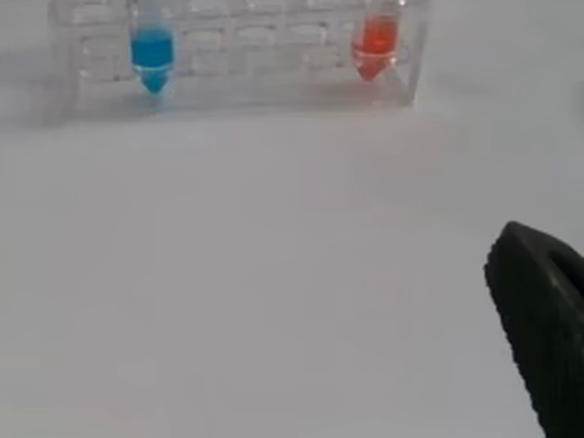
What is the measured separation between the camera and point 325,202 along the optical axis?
0.42 metres

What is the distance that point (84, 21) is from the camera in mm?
471

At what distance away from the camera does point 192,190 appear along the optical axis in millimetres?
424

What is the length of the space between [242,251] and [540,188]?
17.8 centimetres

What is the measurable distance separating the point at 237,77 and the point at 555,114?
0.21 meters

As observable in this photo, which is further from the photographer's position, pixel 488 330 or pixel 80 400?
pixel 488 330

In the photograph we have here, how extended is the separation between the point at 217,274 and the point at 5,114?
0.725ft

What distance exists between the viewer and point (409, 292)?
1.210ft

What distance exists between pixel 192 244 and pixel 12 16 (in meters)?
0.35

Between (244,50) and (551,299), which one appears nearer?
(551,299)

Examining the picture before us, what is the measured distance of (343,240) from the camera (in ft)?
1.30

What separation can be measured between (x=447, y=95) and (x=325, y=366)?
267 millimetres

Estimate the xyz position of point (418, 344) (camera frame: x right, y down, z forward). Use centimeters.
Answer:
(5.5, 5.7, 34.3)

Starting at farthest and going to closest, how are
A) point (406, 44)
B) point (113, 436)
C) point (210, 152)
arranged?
1. point (406, 44)
2. point (210, 152)
3. point (113, 436)

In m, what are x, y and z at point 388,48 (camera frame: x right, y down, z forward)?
(0.059, -0.109, 0.502)

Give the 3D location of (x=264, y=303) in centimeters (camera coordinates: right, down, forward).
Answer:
(-1.4, 4.1, 35.5)

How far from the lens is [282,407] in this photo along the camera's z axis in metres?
0.31

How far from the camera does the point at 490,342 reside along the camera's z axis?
348 mm

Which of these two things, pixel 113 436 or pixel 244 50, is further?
pixel 244 50

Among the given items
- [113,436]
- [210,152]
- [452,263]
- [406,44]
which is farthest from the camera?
[406,44]

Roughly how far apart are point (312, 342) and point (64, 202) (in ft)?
0.55

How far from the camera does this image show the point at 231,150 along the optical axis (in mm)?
461

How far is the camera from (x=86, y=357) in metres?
0.32
